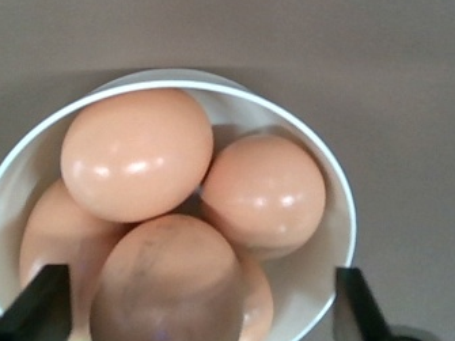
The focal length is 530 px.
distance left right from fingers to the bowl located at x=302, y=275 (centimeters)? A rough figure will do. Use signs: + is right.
3
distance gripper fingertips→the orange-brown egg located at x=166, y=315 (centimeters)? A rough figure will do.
3
